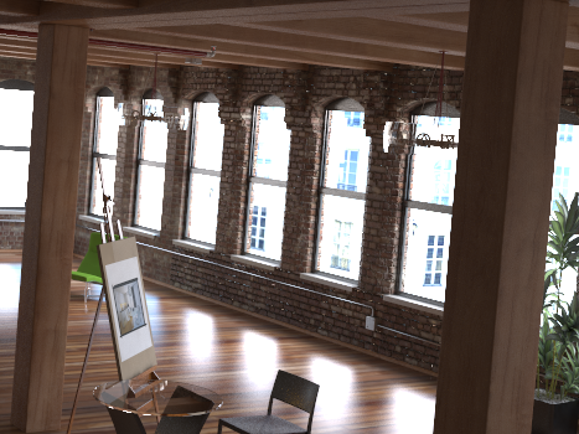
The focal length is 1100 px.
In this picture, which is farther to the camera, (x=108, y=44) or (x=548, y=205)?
(x=108, y=44)

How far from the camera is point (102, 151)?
17754 millimetres

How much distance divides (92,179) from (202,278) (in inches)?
153

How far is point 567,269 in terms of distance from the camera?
10476 millimetres

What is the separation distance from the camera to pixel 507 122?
4.57 m

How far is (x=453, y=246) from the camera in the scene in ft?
15.8

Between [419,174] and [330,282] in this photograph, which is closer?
[419,174]

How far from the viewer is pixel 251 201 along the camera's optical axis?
14.4 metres

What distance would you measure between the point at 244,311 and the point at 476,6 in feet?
32.2

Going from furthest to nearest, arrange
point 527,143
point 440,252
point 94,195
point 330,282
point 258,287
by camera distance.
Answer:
point 94,195 > point 258,287 > point 330,282 > point 440,252 > point 527,143

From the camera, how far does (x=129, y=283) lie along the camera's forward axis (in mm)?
7778

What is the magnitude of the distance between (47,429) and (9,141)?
33.6ft

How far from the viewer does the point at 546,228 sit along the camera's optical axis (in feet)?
15.6

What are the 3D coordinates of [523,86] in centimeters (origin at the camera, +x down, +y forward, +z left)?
(-54, 457, -96)

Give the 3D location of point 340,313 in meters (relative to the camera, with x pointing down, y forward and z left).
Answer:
(1.10, 12.75, -0.57)

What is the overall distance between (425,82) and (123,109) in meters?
3.23

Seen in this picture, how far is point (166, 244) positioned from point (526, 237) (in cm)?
1143

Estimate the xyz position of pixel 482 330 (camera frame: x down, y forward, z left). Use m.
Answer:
(0.47, 4.68, -0.80)

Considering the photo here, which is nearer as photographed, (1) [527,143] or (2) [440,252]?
(1) [527,143]

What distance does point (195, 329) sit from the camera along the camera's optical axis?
12.8 m

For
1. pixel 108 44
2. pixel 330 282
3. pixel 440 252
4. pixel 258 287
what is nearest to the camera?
pixel 108 44

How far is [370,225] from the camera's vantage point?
12351 mm

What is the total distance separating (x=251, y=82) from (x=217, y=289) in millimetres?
2811
